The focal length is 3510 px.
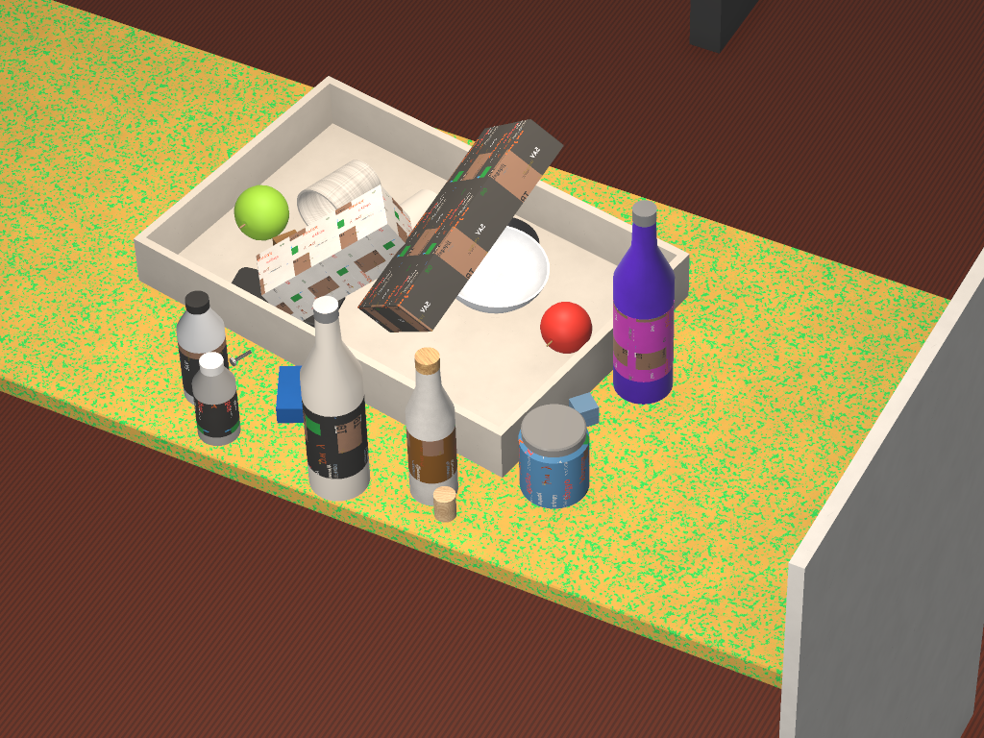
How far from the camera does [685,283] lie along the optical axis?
454.6 cm

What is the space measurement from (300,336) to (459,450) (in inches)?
10.19

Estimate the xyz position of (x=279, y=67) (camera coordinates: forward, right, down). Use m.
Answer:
(6.159, -0.373, -0.528)

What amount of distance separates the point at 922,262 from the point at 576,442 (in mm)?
1666

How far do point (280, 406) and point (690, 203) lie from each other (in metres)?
1.626

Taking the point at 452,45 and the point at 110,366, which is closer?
the point at 110,366

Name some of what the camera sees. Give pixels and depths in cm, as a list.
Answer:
- block [585, 407]: 439.2 cm
- bowl [507, 275]: 455.7 cm

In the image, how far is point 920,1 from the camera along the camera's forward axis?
6244 millimetres

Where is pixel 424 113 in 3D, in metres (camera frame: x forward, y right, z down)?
(6.063, -0.117, -0.440)

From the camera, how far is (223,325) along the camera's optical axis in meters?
4.389

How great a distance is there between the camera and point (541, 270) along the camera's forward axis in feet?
14.867

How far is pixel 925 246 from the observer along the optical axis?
5.799 meters

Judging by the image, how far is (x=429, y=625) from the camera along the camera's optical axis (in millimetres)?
5248

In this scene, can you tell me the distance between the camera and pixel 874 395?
443.5cm

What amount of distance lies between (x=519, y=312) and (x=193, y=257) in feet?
1.460

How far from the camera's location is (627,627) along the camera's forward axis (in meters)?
4.206

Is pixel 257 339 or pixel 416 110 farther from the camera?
pixel 416 110
